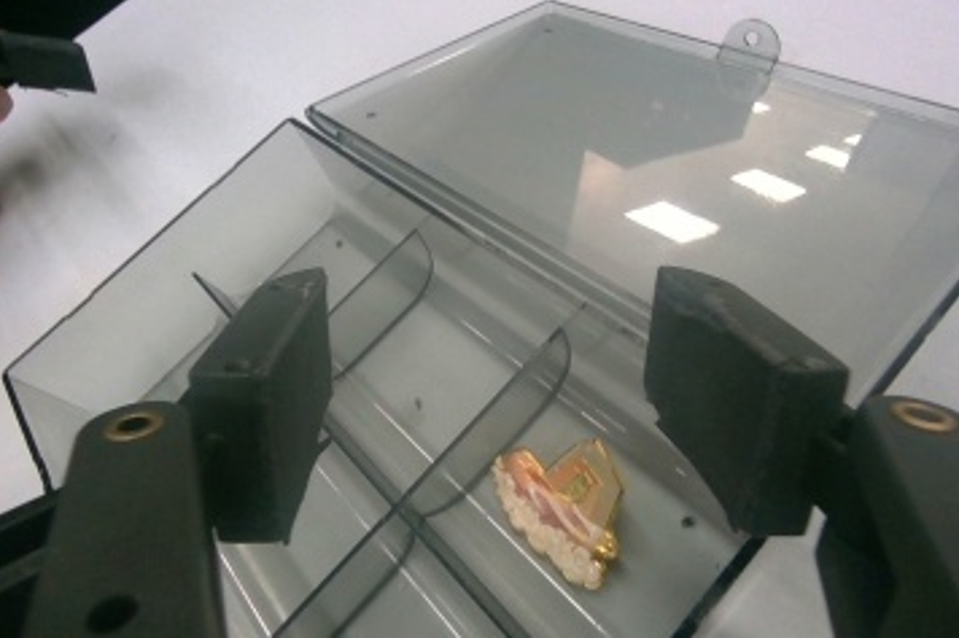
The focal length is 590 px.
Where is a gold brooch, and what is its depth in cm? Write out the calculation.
Position in the image: (558, 499)
Endpoints: (555, 463), (572, 583)
Apparent span = √((572 - 555)² + (583 - 463)²) = 121 px
Actual span ≈ 2.8 cm
Depth = focal length · actual span / apparent span = 590 · 2.8 / 121 = 13.7 cm
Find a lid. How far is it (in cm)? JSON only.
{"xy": [623, 146], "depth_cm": 20.2}
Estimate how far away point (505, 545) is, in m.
0.147
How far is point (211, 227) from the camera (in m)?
0.195
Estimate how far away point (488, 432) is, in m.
0.154
